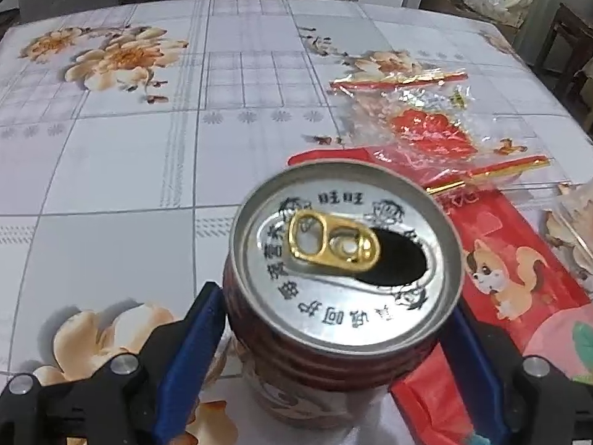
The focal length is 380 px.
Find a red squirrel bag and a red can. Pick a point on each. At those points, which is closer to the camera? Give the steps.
Red squirrel bag: pixel (516, 276), depth ≈ 20.1 cm
Red can: pixel (325, 313), depth ≈ 8.5 cm
Comparison: 8.5 < 20.1
Closer to the camera: red can
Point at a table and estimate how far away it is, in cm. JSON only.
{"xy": [109, 165], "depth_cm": 21.6}
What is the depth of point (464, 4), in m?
1.275
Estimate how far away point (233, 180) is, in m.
0.224
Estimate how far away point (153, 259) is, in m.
0.178
